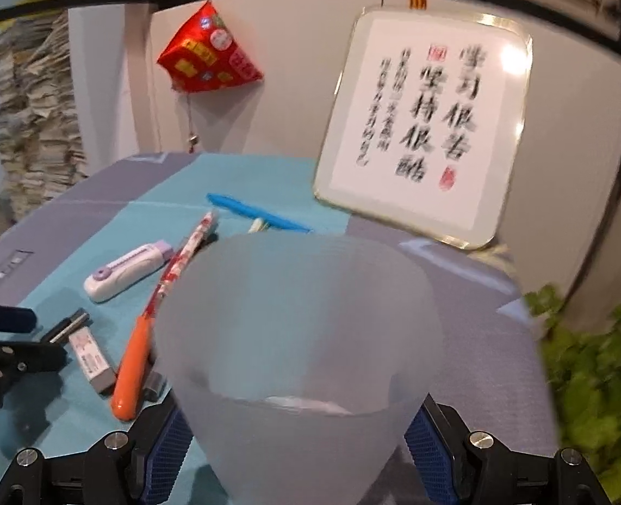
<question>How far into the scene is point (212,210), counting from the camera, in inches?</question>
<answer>13.2 in</answer>
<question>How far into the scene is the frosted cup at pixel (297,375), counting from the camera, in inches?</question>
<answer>5.2 in</answer>
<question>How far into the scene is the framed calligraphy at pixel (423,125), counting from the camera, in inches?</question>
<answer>11.6 in</answer>
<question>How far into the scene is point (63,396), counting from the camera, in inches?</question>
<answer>5.7 in</answer>
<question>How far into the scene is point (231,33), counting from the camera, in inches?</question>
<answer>22.5 in</answer>
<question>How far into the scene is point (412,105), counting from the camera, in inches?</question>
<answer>11.7 in</answer>
